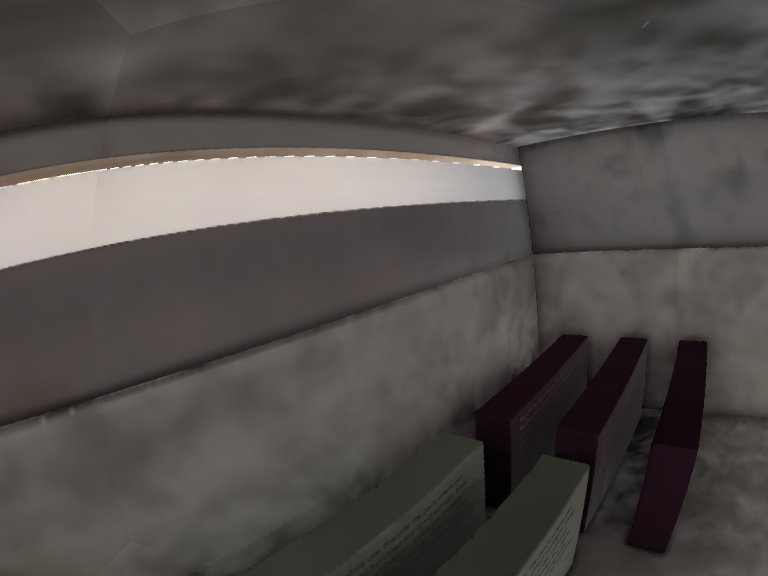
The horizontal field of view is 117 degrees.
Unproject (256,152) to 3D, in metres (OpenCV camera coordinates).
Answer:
(-0.065, -0.069, 0.174)

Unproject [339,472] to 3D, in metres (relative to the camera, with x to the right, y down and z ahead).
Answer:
(-0.024, 0.101, 0.188)

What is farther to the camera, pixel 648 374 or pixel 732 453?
pixel 648 374

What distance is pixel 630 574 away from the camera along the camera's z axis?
13.1cm

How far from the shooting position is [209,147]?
14.8 centimetres

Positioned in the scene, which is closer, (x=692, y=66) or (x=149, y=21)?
(x=149, y=21)

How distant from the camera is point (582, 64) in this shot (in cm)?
13.8

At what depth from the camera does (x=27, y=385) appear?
93 mm

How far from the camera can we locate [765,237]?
0.641 ft

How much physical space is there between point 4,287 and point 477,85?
0.753 feet

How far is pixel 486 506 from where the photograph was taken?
0.740 ft

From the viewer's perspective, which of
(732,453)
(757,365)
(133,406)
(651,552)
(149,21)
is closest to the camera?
(149,21)

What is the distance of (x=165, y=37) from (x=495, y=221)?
0.289 m

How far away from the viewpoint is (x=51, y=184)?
0.100m

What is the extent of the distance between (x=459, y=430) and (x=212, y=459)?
18.6 cm

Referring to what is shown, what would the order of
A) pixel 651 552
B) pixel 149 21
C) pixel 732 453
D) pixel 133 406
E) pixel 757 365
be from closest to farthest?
pixel 149 21, pixel 133 406, pixel 651 552, pixel 732 453, pixel 757 365

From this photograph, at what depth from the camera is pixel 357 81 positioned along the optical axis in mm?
148

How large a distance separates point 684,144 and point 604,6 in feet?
0.784

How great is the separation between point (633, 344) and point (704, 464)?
120mm

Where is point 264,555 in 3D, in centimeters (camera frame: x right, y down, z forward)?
(-6.2, 13.8, 15.2)

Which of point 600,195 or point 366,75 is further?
point 600,195

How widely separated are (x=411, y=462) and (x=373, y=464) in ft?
0.123

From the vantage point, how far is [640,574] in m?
0.128
